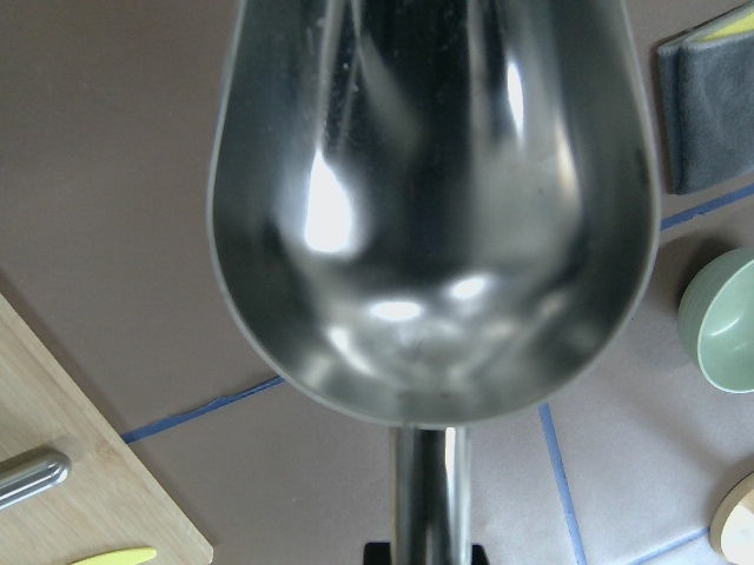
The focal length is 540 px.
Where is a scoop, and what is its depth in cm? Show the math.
Pixel: (430, 200)
Edge pixels: (220, 282), (646, 282)
Size in pixels = 646 - 220 = 426 px
Physical size ≈ 11.1 cm
Depth = focal length · physical size / size in pixels = 540 · 11.1 / 426 = 14.1 cm
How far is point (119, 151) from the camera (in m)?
0.354
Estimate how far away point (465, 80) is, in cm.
15.0
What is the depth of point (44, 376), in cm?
38.0
